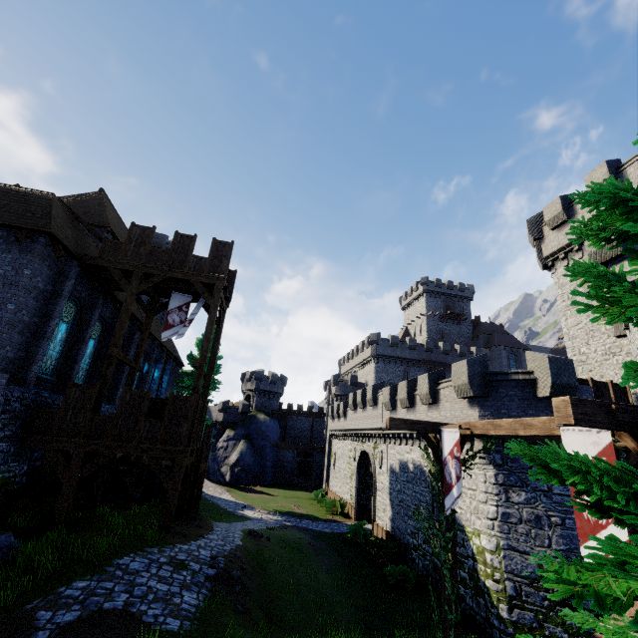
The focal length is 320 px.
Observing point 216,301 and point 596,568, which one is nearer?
point 596,568

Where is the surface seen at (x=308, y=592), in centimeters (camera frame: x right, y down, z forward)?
(-45, 1173, 1367)

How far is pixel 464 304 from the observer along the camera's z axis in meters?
64.0

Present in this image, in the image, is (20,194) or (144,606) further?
(20,194)

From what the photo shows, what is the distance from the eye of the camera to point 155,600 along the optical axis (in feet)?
26.3

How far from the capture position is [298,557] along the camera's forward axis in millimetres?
16922

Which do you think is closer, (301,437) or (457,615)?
(457,615)

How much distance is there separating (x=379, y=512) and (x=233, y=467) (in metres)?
26.8

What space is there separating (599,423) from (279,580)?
13.7m

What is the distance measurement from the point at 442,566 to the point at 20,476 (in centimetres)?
1540

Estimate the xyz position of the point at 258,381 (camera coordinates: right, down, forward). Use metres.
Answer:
(-10.62, 10.97, 56.19)

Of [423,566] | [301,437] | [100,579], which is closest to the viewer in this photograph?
[100,579]

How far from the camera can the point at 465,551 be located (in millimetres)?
15789

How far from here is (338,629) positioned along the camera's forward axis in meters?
12.0

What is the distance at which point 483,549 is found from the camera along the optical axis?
575 inches

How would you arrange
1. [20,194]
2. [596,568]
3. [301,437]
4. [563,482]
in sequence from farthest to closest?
[301,437]
[20,194]
[563,482]
[596,568]

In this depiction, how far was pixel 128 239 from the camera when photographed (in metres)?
15.8

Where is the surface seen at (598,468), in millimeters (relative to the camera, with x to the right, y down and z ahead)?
(1668, 889, 1903)

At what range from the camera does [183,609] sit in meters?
7.97

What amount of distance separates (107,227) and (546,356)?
2799 centimetres

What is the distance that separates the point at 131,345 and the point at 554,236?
3041cm

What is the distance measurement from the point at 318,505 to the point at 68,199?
3781cm

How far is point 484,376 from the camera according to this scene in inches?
631
